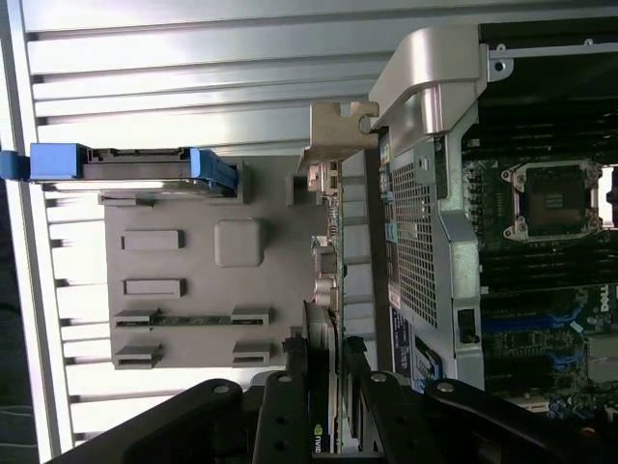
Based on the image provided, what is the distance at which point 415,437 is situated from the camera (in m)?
0.078

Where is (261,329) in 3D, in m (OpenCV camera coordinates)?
(-0.046, 0.092, 0.377)

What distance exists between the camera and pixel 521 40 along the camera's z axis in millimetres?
207

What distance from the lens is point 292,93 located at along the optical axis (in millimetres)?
371

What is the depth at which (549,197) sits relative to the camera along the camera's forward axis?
0.361 metres

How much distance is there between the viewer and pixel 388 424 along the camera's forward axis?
8.3 cm

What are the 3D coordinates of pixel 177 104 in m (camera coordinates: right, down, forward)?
(-0.128, -0.129, 0.370)

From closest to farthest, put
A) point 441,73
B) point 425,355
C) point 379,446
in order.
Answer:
point 379,446, point 441,73, point 425,355

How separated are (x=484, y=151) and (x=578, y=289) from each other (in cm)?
16.6

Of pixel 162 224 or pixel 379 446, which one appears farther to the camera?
pixel 162 224

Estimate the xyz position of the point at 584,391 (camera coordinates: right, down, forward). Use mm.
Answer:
(278, 156, 377)

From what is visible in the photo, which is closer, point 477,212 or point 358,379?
point 358,379

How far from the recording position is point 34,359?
1.244 ft

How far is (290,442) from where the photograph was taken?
77 millimetres

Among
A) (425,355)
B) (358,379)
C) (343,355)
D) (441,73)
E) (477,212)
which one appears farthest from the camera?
(477,212)

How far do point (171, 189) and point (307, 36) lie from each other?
224mm

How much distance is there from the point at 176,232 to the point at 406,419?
0.312m

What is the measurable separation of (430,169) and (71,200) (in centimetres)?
34.0

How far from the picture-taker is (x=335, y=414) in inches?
5.59

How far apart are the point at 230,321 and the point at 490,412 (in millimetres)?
293

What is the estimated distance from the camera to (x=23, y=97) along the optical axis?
1.198 feet

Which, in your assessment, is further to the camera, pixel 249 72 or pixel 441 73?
pixel 249 72

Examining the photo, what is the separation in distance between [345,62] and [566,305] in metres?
0.323
